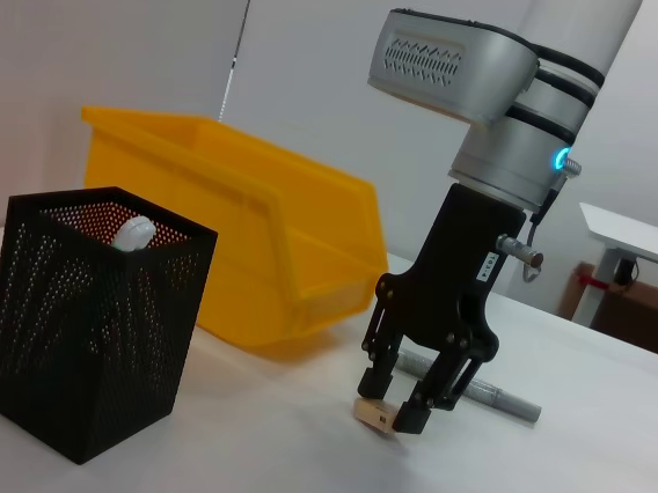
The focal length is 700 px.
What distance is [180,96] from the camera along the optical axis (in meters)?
0.789

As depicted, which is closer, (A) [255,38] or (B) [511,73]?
(B) [511,73]

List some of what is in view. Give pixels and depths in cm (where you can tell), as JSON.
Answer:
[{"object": "grey art knife", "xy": [496, 398], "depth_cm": 52.5}, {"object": "yellow trash can", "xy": [242, 257], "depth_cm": 47.3}, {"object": "small tan eraser", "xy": [371, 411], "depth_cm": 44.5}, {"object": "black mesh pen holder", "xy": [92, 326]}]

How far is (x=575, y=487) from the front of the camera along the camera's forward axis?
1.491ft

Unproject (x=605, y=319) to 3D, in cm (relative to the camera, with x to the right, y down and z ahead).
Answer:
(92.1, 24.6, 239.5)

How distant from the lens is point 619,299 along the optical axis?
7.789ft

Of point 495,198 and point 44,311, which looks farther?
point 495,198

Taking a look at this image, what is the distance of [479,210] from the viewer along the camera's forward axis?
382 millimetres

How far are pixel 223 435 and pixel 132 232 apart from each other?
0.146 metres

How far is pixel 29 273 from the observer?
1.067 ft

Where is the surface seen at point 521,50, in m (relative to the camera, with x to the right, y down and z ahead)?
(0.090, -0.092, 0.334)

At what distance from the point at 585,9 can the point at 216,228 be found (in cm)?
26.0

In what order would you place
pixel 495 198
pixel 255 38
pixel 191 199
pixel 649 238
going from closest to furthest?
pixel 495 198 < pixel 191 199 < pixel 255 38 < pixel 649 238

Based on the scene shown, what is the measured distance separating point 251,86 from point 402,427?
1.897 ft

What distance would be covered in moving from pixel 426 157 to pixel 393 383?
39.3cm

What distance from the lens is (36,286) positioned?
0.325 meters

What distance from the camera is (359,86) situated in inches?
33.42

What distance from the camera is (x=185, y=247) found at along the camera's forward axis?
0.338 m
